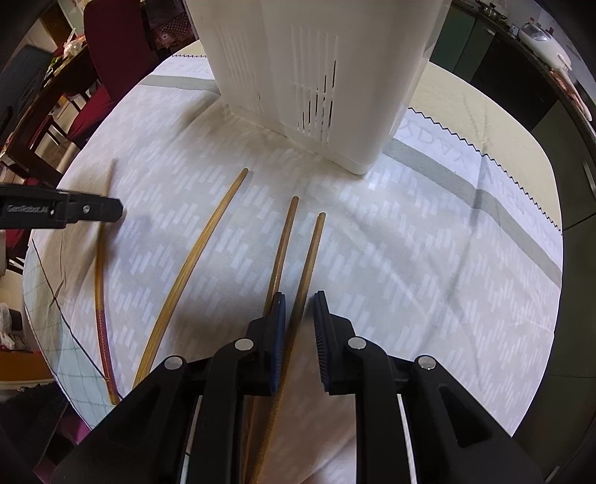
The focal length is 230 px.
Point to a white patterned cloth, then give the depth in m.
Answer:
(410, 261), 0.132 m

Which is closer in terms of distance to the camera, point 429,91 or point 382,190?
point 382,190

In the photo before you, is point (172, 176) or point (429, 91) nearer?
point (172, 176)

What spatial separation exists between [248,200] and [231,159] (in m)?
0.040

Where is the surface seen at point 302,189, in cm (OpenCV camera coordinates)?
(0.4, -3.8, 14.8)

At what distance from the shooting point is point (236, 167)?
156 mm

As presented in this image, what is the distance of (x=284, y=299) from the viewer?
0.125 metres

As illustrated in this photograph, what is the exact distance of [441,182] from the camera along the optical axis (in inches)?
5.78

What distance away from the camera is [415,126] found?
163 mm

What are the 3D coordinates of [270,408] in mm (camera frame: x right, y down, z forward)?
(-15, 98, 113)

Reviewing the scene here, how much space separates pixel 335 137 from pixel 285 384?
14.9 cm

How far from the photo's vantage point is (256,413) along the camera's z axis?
11.2 centimetres

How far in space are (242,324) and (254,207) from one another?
0.074 metres

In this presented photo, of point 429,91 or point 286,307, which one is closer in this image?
point 286,307

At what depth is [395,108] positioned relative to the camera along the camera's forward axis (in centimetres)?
8.5

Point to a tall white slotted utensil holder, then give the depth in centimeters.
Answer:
(317, 75), 8.7 centimeters

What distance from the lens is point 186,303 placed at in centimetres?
13.2

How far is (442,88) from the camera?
182 millimetres

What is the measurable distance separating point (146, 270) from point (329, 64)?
16.7 centimetres
